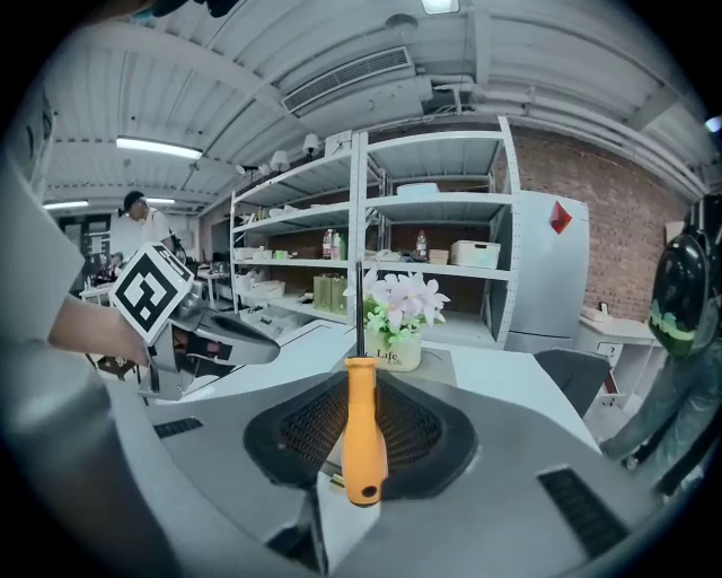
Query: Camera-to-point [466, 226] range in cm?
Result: roughly 132.0 cm
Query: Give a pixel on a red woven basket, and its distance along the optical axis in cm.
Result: I can't spot any red woven basket.
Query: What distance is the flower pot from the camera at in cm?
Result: roughly 30.3 cm
